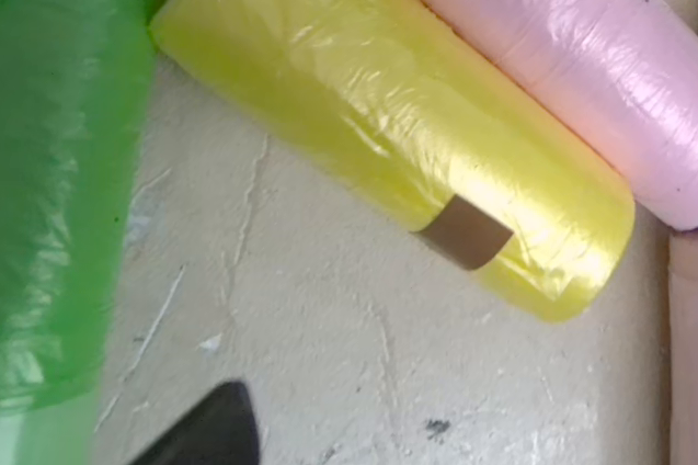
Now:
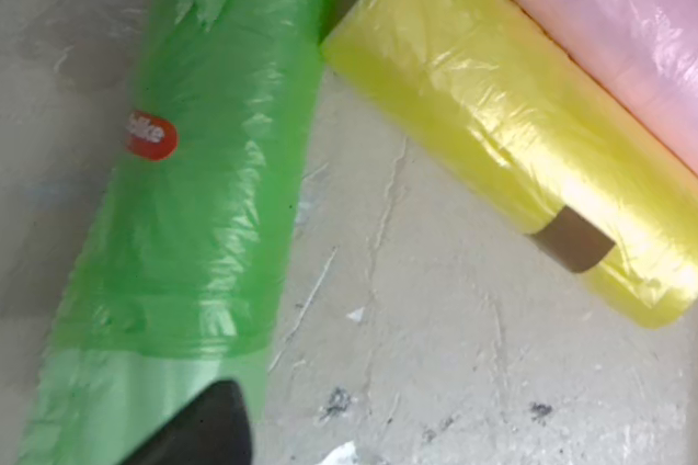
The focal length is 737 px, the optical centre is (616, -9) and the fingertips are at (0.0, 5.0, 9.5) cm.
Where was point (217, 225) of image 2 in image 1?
[13, 249]
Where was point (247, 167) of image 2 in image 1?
[52, 174]
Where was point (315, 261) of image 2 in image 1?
[157, 285]
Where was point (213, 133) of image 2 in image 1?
[4, 135]
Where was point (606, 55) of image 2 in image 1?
[495, 26]
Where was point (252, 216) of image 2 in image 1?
[61, 234]
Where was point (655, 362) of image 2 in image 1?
[562, 359]
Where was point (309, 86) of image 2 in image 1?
[136, 74]
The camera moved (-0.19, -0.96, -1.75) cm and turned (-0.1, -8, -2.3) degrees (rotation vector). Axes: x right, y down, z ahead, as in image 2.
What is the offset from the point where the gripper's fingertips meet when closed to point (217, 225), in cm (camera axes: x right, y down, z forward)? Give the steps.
Same point in image 1: (13, 249)
Lens distortion: small
Without the rotation = (13, 249) rotated by (0.1, 8, 2.3) degrees = (160, 203)
Shift in x = 160 − 217 = -57 px
Pixels from centre = 160 − 616 = -456 px
Depth = (focal length × move right − pixels from centre × move ahead) ÷ shift = (737 × (-0.19) − (-456) × (-1.75)) ÷ (-57) = (-140.03 − 798) ÷ (-57) = -938.03 ÷ (-57) = 16.5 cm
Right of the camera ≈ -8.9 cm
Down from the camera ≈ 4.9 cm
From the fingertips = (right, down, depth) − fingertips = (-8.9, 4.9, 16.5) − (0.0, 5.0, 9.5) = (-8.9, -0.1, 7.0) cm
Would the fingertips close on that exact spot? no
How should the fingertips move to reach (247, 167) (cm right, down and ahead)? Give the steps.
Same point in image 1: (52, 174)
Lens distortion: small
Without the rotation = (52, 174) rotated by (0.1, 8, 2.3) degrees = (194, 138)
Shift in x = 194 − 247 = -53 px
Pixels from centre = 194 − 616 = -422 px
Depth = (focal length × move right − pixels from centre × move ahead) ÷ shift = (737 × (-0.19) − (-422) × (-1.75)) ÷ (-53) = (-140.03 − 738.5) ÷ (-53) = -878.53 ÷ (-53) = 16.6 cm
Right of the camera ≈ -8.3 cm
Down from the camera ≈ 3.7 cm
From the fingertips = (right, down, depth) − fingertips = (-8.3, 3.7, 16.6) − (0.0, 5.0, 9.5) = (-8.3, -1.3, 7.1) cm
Would the fingertips close on that exact spot? no
